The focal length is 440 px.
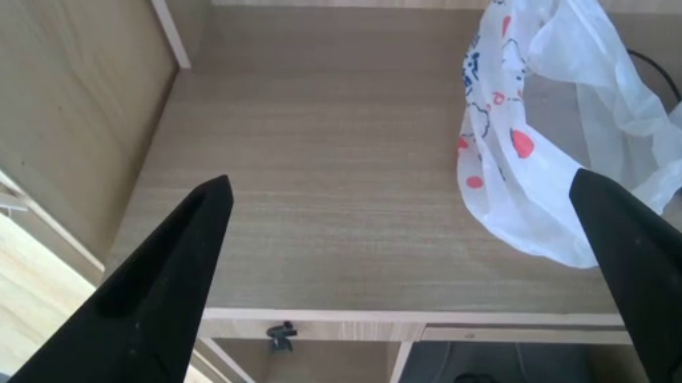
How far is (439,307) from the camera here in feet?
1.267

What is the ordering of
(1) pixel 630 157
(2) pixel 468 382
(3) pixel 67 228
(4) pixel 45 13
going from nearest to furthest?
(4) pixel 45 13, (3) pixel 67 228, (1) pixel 630 157, (2) pixel 468 382

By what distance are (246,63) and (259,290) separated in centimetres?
32.0

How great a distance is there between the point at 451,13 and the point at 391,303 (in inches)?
18.10

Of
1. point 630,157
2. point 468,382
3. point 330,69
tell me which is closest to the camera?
point 630,157

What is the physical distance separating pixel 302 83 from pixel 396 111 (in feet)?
0.412

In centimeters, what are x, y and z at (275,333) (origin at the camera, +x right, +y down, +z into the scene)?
(-6.4, 13.9, 42.9)

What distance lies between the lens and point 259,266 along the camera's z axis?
41.1cm

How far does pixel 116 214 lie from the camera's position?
46.4 cm

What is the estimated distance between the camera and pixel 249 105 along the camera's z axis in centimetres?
53.6

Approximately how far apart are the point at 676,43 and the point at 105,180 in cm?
75.8

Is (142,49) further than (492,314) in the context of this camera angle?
Yes

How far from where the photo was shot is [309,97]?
54.5 centimetres

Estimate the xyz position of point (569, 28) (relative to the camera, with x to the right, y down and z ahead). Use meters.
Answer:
(0.268, -0.191, 0.512)

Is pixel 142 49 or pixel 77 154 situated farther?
pixel 142 49

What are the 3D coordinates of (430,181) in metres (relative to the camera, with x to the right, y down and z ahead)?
(0.094, -0.010, 0.469)

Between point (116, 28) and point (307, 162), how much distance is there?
232 mm

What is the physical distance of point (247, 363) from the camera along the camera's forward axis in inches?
30.47

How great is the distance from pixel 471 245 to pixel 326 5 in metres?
0.423

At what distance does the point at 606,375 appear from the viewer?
3.104ft

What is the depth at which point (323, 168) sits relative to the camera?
0.480 metres

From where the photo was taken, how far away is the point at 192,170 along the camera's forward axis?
1.568 ft

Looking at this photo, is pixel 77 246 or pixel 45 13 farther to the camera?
pixel 77 246
